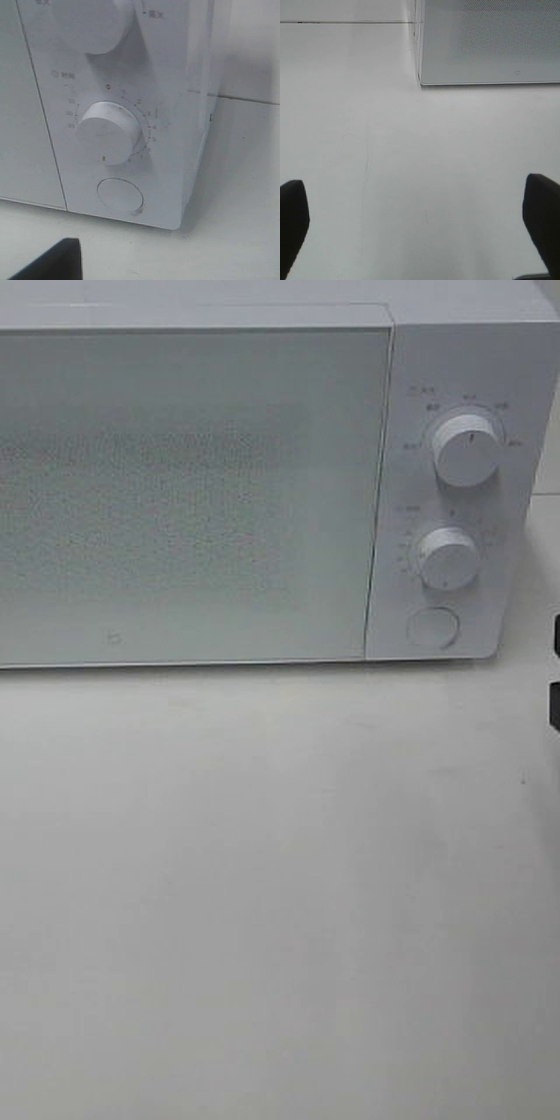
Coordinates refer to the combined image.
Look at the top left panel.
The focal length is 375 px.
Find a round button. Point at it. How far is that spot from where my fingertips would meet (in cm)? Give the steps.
Where the fingertips would meet: pixel (190, 263), depth: about 12.0 cm
Round button: pixel (120, 197), depth: about 28.3 cm
Forward = object depth - fingertip depth = 28.3 - 12.0 = 16.3 cm
Right of the fingertips: about -5.2 cm
Down from the fingertips: about -0.8 cm
Straight-line distance = sqrt(forward^2 + right^2 + down^2) = sqrt(16.3^2 + (-5.2)^2 + (-0.8)^2) = 17.1 cm
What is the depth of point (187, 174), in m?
0.281
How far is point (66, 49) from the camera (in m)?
0.213
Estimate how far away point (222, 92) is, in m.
0.497
